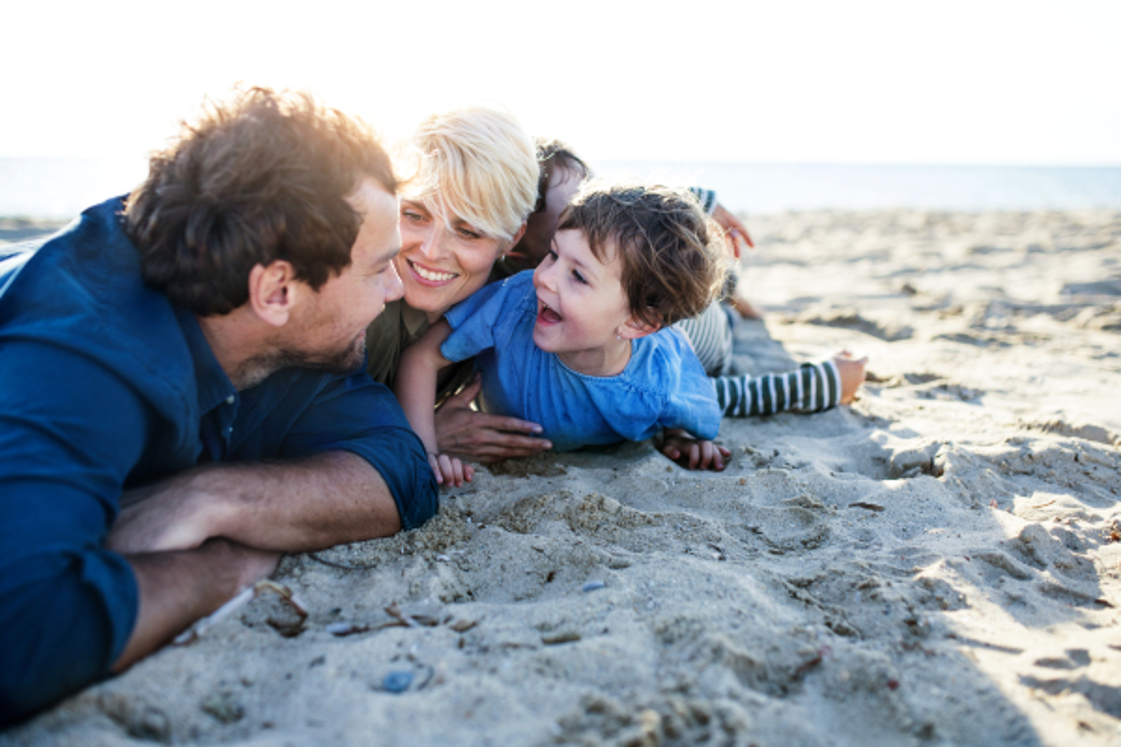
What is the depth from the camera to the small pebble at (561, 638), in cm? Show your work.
Edge pixels: (541, 640), (580, 635)
True size across the view: about 2.9 cm
Size in pixels = sqrt((580 - 541)^2 + (640 - 635)^2) = 39 px
Focal length: about 950 px
Depth = focal length * true size / size in pixels = 950 * 2.9 / 39 = 70.6 cm
